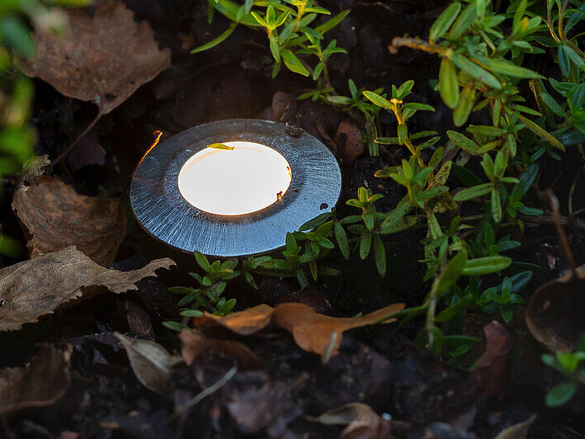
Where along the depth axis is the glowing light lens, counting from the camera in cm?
approximately 30.0 cm
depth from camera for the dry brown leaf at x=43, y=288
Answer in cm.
approximately 26.0 cm
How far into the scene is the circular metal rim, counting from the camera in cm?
approximately 27.7 cm
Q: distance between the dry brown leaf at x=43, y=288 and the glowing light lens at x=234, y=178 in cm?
approximately 6.7 cm
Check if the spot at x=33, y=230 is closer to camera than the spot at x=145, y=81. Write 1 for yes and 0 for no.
1
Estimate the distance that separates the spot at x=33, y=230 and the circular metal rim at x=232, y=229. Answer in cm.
approximately 6.0 cm
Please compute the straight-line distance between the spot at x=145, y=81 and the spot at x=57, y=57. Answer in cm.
approximately 3.2 cm
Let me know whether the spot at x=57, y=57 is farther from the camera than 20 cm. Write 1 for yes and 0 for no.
1
